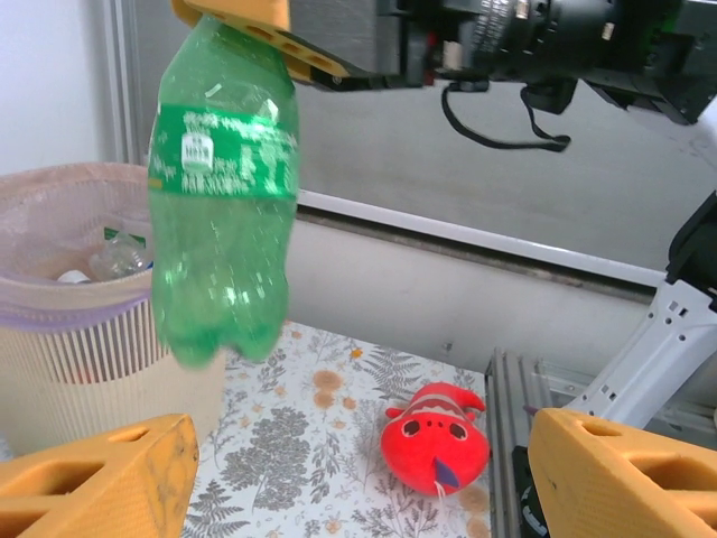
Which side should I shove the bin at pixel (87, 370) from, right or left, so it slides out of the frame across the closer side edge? right
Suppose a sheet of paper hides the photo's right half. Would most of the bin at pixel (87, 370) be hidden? no
